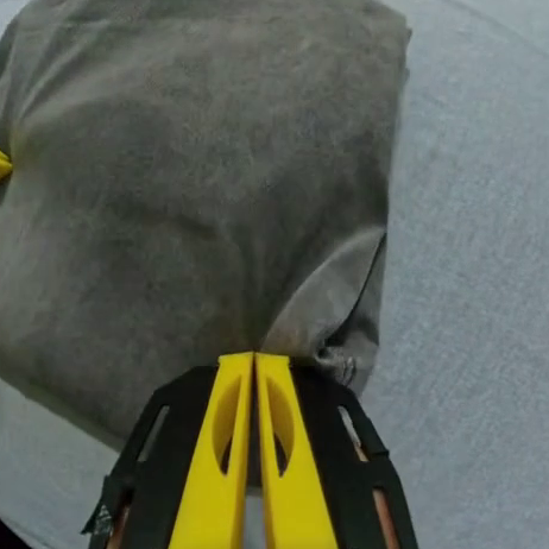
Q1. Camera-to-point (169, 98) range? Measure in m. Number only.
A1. 0.203

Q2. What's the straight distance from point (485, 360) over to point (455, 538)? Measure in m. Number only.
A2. 0.111

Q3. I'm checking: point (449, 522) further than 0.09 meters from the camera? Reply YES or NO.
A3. YES

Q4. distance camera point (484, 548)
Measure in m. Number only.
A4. 0.137

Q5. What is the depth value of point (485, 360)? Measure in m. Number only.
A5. 0.164

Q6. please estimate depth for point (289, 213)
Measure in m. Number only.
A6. 0.187

